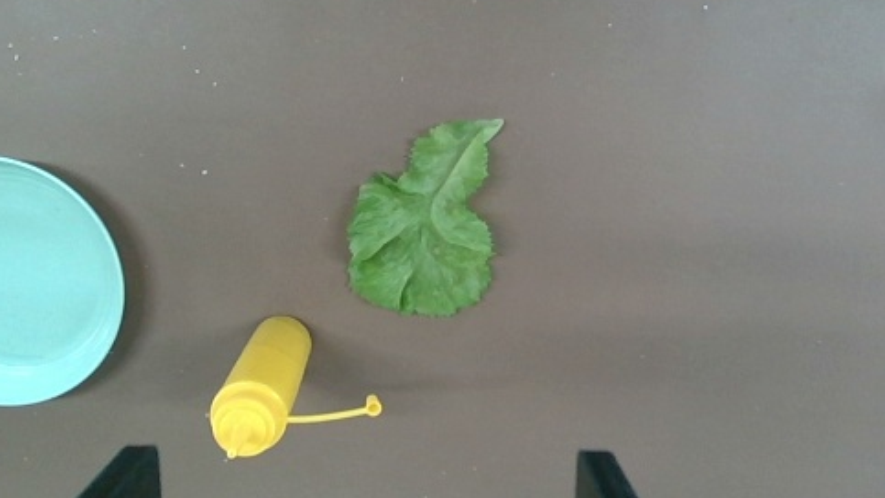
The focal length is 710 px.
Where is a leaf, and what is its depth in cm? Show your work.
Position in the image: (420, 248)
Endpoints: (414, 312), (429, 131)
Size in the image = sqrt((429 - 414)**2 + (312 - 131)**2) = 182 px
True size ~ 14.3 cm
Distance = focal length * true size / size in the image = 710 * 14.3 / 182 = 55.8 cm
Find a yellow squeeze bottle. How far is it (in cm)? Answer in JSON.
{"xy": [253, 403], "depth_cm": 42.7}
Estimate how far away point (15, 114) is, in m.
0.54
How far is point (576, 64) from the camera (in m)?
0.54
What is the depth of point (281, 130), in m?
0.54
